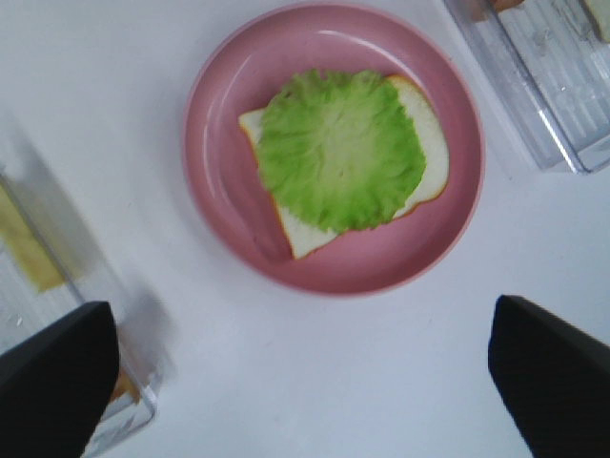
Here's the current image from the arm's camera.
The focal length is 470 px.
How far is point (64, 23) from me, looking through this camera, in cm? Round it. 33
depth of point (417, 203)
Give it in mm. 329
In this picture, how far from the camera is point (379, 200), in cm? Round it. 32
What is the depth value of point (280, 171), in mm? 315
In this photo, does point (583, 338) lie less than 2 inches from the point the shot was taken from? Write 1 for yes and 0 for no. 0
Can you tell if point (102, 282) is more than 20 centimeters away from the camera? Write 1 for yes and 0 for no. 1
